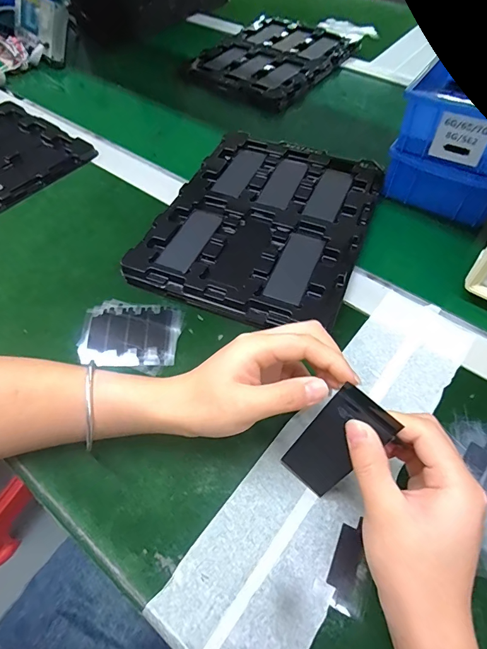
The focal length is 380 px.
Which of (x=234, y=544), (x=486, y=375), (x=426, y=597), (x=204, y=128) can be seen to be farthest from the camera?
(x=204, y=128)

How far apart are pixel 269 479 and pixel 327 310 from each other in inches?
6.18

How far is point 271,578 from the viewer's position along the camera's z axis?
0.830ft

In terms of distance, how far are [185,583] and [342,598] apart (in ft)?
0.339

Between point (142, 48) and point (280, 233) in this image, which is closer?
point (280, 233)

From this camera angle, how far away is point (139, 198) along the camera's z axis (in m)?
0.477

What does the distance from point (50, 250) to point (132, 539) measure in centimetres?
32.2

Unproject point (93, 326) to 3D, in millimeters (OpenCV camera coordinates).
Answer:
(-146, 2, 370)

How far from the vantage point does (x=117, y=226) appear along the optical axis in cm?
45.2

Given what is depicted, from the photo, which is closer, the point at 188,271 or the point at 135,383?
the point at 135,383

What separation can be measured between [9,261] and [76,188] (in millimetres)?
136

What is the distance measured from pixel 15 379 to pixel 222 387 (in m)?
0.152

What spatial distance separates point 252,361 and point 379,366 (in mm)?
158

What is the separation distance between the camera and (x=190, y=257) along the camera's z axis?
1.291 feet

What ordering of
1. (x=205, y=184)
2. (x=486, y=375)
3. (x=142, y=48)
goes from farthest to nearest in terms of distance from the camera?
(x=142, y=48)
(x=205, y=184)
(x=486, y=375)

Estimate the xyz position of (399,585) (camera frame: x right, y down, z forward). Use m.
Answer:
(0.077, 0.129, 0.188)

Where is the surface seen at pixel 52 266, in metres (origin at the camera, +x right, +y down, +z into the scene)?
(-0.210, -0.063, 0.417)

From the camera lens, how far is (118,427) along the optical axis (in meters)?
0.265

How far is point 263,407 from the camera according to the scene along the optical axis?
0.225 meters

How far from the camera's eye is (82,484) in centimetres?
28.6

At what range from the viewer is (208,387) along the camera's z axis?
237 millimetres

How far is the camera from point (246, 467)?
294 millimetres

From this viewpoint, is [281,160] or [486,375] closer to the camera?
[486,375]
